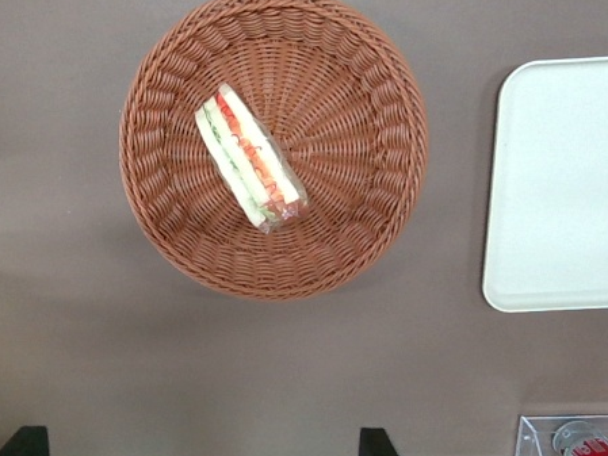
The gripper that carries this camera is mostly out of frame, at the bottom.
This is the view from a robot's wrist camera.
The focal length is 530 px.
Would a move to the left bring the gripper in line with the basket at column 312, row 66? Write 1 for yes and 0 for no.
0
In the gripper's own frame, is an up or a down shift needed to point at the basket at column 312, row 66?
up
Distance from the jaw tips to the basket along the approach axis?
~38.2 centimetres
